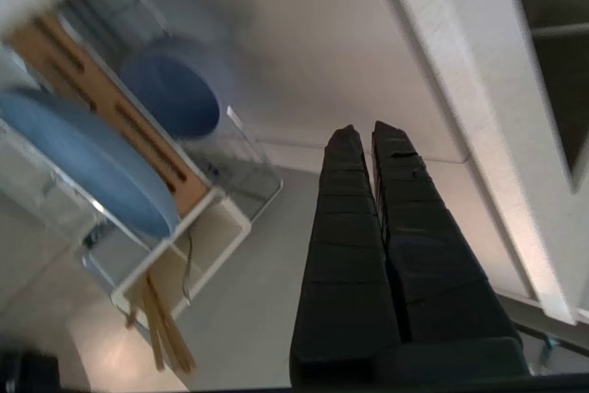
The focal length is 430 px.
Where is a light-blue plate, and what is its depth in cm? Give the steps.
Pixel: (58, 125)
Opposite edges: (16, 88), (175, 227)
Span in the image = √((175 - 16)² + (227 - 88)²) = 211 px
Physical span ≈ 16.7 cm
Distance from the camera = focal length × physical span / span in the image = 430 × 16.7 / 211 = 34.0 cm
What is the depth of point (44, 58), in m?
0.378
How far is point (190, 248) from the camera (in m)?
0.498
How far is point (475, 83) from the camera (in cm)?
34.5
